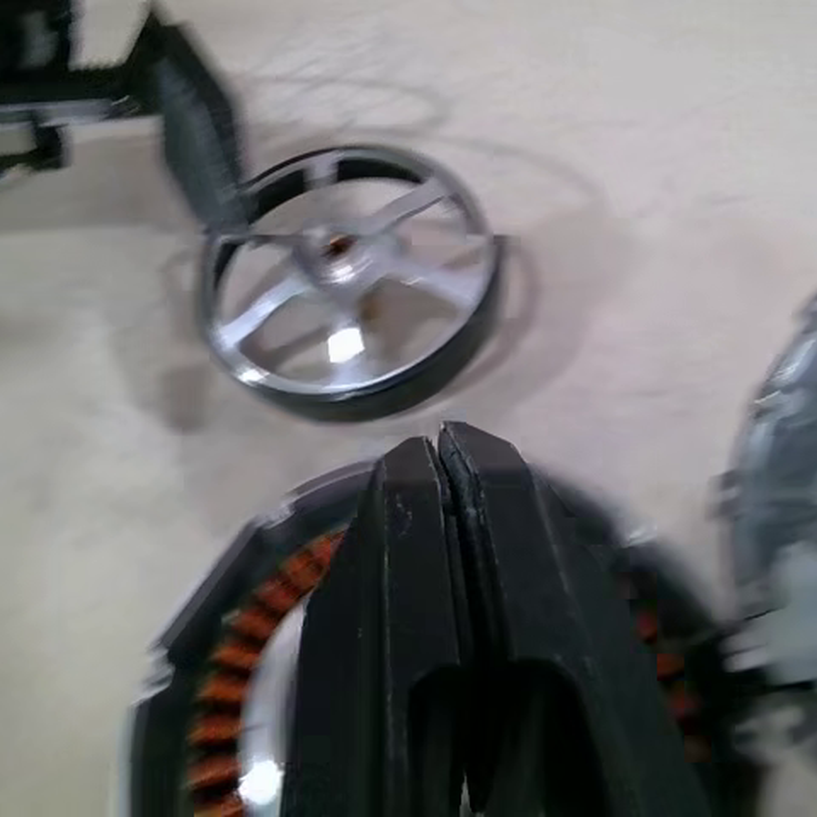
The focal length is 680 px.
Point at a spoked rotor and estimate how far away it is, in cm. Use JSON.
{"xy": [353, 297], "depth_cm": 17.2}
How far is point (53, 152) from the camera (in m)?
0.180
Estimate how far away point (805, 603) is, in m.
0.093
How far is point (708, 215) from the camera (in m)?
0.216
